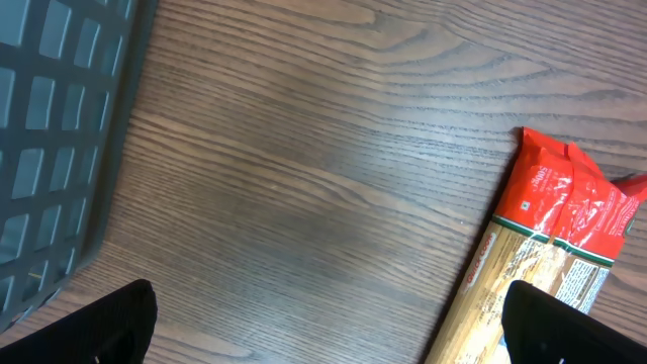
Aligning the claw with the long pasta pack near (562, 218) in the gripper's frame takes 0.159 meters right and 0.045 meters down.
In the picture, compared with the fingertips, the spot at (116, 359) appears lower.
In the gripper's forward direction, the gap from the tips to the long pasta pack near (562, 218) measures 0.114 meters.
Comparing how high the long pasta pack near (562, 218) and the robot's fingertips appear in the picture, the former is higher.
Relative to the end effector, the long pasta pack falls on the right.
